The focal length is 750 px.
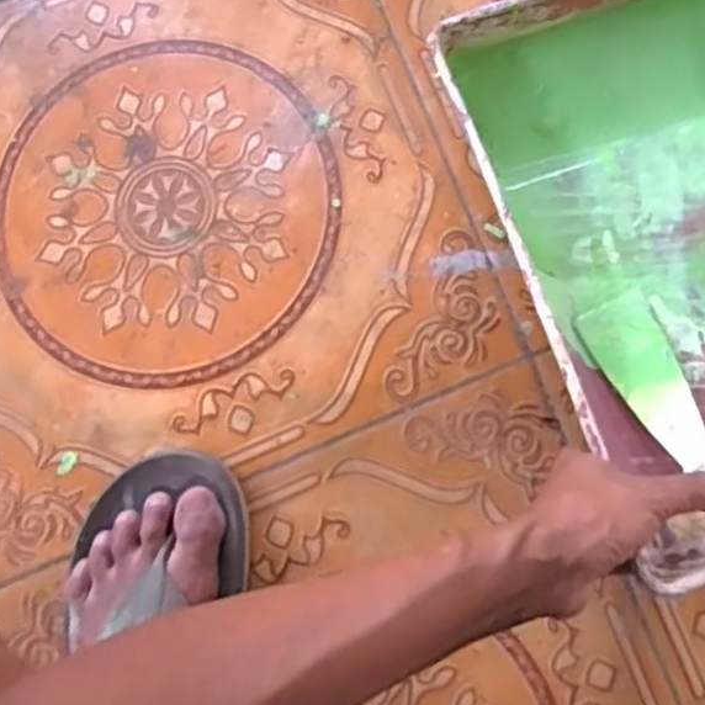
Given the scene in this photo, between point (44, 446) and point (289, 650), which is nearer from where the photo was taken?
point (289, 650)

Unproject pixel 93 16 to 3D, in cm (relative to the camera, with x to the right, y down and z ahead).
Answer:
(-19.8, -26.2, 57.2)

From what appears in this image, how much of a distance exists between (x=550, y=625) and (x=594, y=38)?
1.324 ft

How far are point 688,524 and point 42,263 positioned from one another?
0.467 m

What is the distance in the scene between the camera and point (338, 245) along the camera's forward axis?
0.547 metres

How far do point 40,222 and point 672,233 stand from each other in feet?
1.479

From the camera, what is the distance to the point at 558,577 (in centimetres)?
37.7

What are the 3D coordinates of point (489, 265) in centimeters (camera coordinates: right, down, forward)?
(10.0, -6.5, 53.1)

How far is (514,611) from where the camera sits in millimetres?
374

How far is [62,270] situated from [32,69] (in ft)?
0.511

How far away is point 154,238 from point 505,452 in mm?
293

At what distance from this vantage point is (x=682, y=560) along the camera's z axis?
1.407 ft

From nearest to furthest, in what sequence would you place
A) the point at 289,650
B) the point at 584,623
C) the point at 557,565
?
1. the point at 289,650
2. the point at 557,565
3. the point at 584,623

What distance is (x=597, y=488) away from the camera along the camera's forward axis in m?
0.395

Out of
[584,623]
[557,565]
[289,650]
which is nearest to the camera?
[289,650]

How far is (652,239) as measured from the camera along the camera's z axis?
474 millimetres

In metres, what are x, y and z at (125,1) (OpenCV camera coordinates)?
(-0.175, -0.274, 0.569)

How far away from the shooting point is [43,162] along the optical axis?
58.1 centimetres

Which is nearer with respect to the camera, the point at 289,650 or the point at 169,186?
the point at 289,650

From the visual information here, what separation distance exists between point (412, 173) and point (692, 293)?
21.2cm

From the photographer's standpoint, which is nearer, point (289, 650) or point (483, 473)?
point (289, 650)

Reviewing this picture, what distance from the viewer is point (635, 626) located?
52.7 centimetres

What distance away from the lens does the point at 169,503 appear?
0.545 metres
